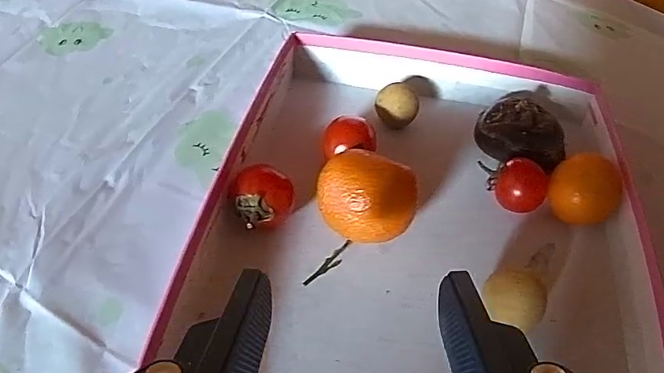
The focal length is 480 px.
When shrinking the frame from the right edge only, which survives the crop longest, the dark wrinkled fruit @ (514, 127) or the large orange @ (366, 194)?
The large orange
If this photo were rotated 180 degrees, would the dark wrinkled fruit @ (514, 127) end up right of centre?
No
